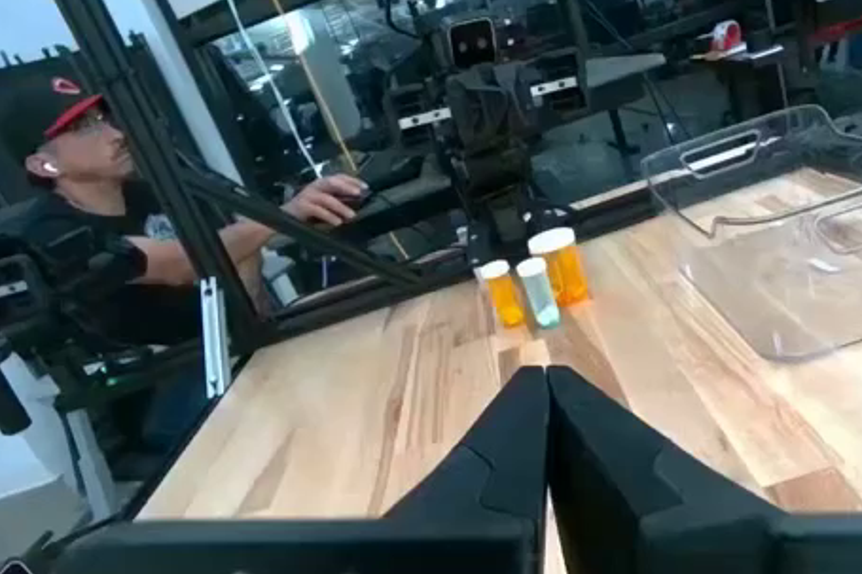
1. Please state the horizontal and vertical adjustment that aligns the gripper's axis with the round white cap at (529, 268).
1.9 cm to the right / 12.2 cm down.
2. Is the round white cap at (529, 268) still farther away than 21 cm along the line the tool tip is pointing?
Yes.
